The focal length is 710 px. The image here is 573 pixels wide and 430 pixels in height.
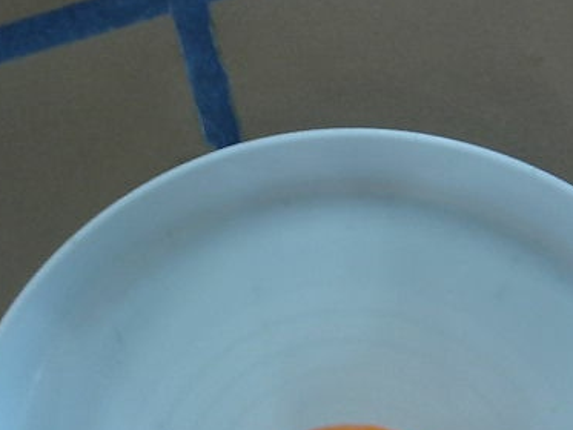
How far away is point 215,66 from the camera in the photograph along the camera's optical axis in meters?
0.18

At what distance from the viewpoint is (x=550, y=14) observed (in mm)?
169

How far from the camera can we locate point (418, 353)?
17.0 centimetres

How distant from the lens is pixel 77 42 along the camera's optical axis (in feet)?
0.60

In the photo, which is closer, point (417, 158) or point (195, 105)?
point (417, 158)

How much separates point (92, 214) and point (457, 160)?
0.303 ft

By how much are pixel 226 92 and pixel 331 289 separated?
0.06m

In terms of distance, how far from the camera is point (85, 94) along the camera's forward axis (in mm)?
183

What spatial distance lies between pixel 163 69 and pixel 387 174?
0.211 ft

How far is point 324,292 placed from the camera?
0.17 meters

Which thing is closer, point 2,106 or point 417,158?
point 417,158

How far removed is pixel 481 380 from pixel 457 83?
71 millimetres

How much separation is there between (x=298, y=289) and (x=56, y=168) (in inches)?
2.77

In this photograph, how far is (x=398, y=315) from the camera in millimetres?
170

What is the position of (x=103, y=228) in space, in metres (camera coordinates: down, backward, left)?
(0.003, -0.165, 0.042)

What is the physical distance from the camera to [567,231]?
0.16 meters

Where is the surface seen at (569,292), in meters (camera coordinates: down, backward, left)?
(0.018, -0.164, -0.065)

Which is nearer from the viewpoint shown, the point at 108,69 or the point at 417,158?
the point at 417,158

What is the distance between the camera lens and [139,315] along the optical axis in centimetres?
17.6

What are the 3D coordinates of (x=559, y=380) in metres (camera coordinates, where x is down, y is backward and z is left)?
(0.038, -0.166, -0.063)

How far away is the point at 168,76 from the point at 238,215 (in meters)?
0.04
